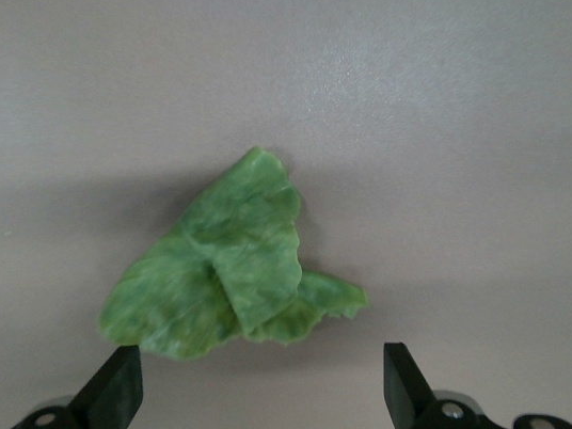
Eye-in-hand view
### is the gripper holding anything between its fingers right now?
No, it's empty.

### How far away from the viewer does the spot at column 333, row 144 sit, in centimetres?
20.8

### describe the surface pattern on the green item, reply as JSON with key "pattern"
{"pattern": "mottled light and dark green"}

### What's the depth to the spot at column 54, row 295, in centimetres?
22.9

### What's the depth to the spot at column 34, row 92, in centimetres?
20.8

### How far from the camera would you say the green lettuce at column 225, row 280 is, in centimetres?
21.5

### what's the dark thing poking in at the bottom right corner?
It's one of the gripper's black fingers.

